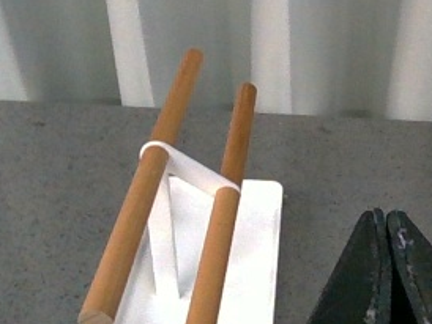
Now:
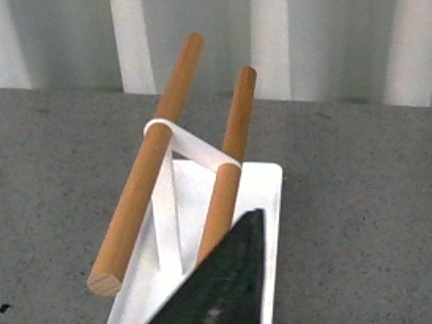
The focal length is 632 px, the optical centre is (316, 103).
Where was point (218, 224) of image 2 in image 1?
[214, 251]
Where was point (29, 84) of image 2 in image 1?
[24, 95]
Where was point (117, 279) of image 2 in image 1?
[108, 315]
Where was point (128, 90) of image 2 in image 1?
[126, 102]
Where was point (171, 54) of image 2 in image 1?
[169, 66]
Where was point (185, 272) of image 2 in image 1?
[182, 296]
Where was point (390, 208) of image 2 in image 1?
hidden
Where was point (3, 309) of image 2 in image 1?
out of view
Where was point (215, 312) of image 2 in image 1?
on the gripper
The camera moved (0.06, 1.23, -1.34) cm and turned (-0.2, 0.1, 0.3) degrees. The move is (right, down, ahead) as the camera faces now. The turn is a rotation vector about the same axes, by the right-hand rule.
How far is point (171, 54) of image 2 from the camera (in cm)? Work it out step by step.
Match in image 1: (169, 66)
Lens distortion: small
With the camera's turn undone = (169, 66) rotated by (0.2, -0.1, -0.3) degrees = (168, 65)
Shift in y = 65 - 54 = 11 px
Pixels from centre = 65 - 103 = -38 px
Depth = (focal length * move down - pixels from centre * move ahead) / shift = (632 * 1.23 - (-38) * (-1.34)) / 11 = (777.36 - 50.92) / 11 = 726.44 / 11 = 66.0 cm
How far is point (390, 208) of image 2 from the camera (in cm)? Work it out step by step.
Match in image 1: hidden, so can't triangulate
Depth by eye: about 53.3 cm
